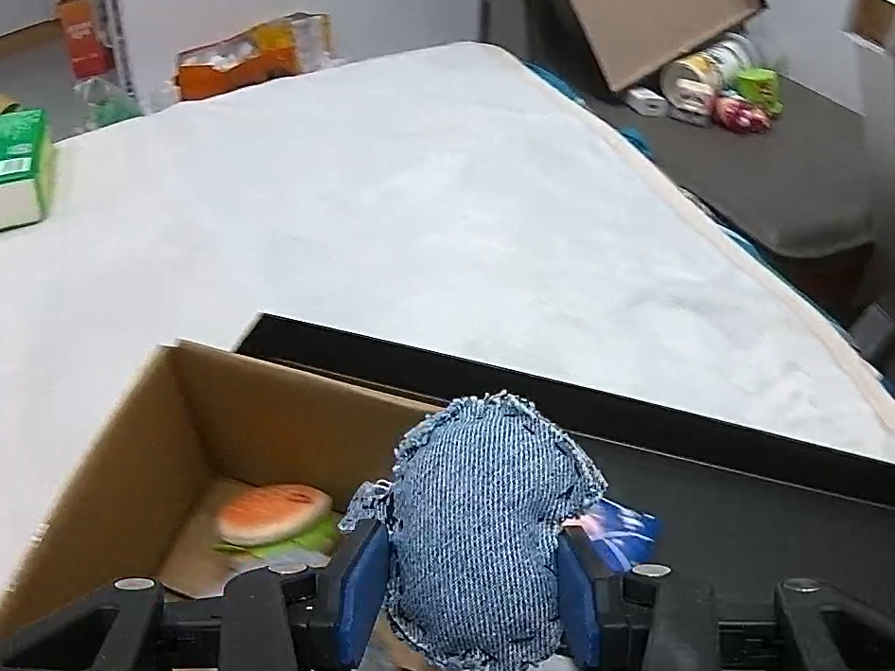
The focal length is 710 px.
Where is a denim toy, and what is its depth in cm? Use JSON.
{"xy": [477, 498], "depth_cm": 13.8}
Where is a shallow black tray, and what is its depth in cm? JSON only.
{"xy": [755, 511], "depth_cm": 32.7}
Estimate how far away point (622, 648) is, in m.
0.097
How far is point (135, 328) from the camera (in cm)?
41.3
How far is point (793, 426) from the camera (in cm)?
36.4
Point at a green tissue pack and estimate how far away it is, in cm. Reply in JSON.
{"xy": [4, 169], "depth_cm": 48.1}
